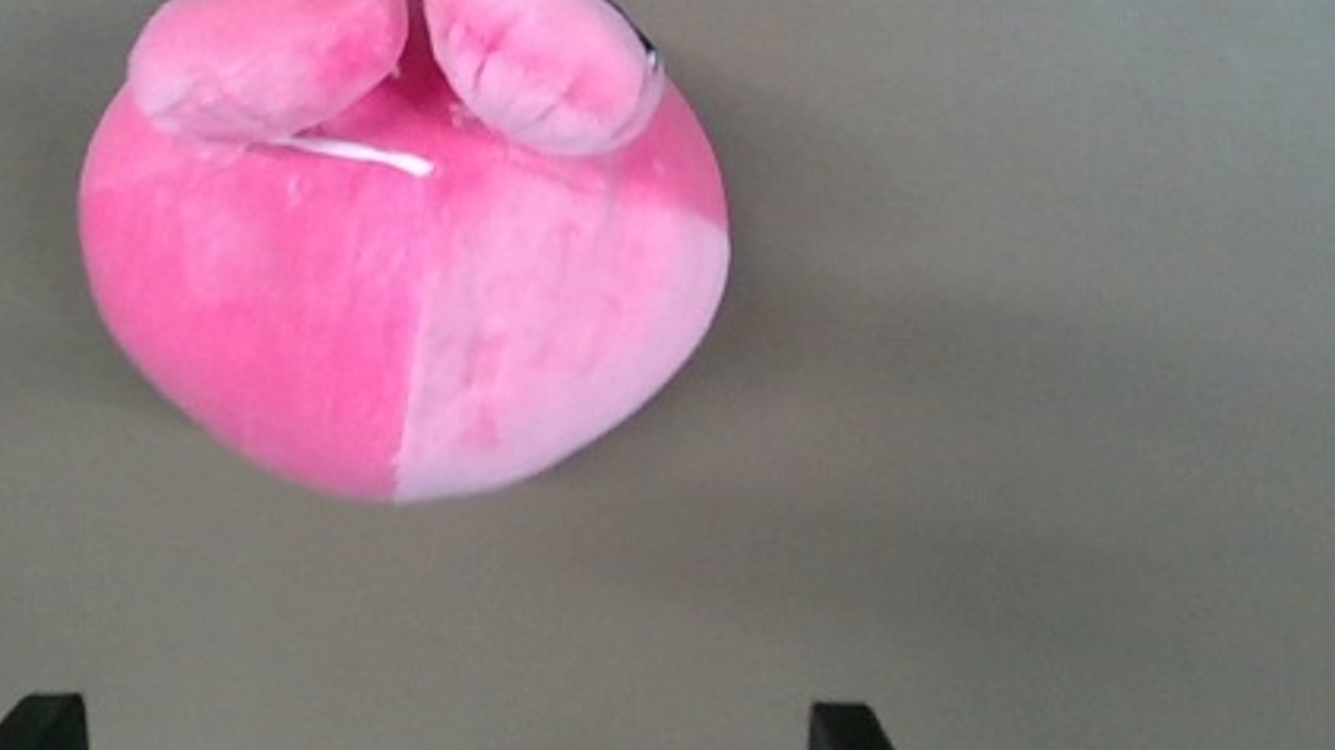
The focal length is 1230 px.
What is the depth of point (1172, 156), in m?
0.430
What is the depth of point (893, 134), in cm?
42.6
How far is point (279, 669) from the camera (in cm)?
47.1
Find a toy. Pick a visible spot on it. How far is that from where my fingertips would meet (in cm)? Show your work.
Where the fingertips would meet: at (461, 732), depth ≈ 16.4 cm
Toy: at (403, 235), depth ≈ 28.7 cm
Forward = object depth - fingertip depth = 28.7 - 16.4 = 12.3 cm
Right of the fingertips ≈ -2.2 cm
Down from the fingertips ≈ -7.2 cm
Total distance = √(forward² + right² + down²) = √(12.3² + (-2.2)² + (-7.2)²) = 14.4 cm
